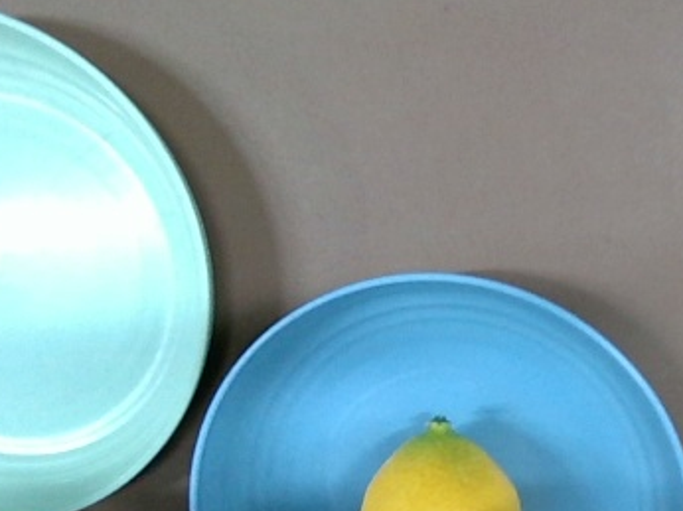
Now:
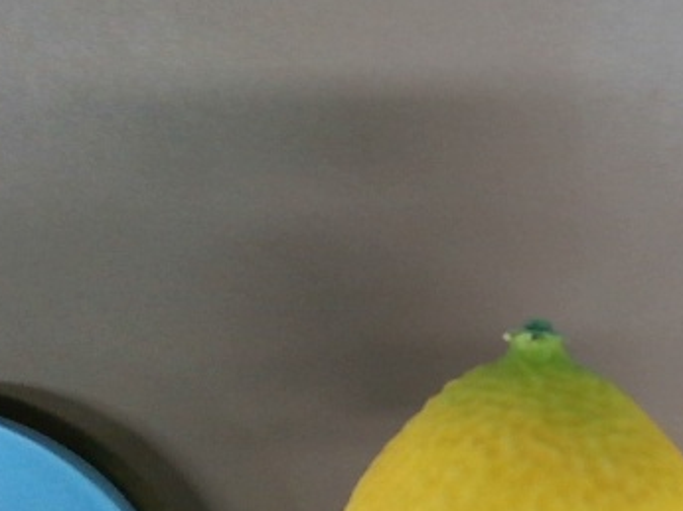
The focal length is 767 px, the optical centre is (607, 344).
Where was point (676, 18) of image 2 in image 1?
out of view
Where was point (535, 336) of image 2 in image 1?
moved
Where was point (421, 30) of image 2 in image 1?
out of view
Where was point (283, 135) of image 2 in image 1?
out of view
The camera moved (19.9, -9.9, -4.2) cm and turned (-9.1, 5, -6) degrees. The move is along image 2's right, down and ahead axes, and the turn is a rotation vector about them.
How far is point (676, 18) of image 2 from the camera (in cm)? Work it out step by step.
Match in image 1: out of view, so can't triangulate
Depth by eye ≈ 28.6 cm
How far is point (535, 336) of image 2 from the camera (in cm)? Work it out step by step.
Match in image 1: it moved, so can't triangulate
Depth by eye ≈ 12.2 cm
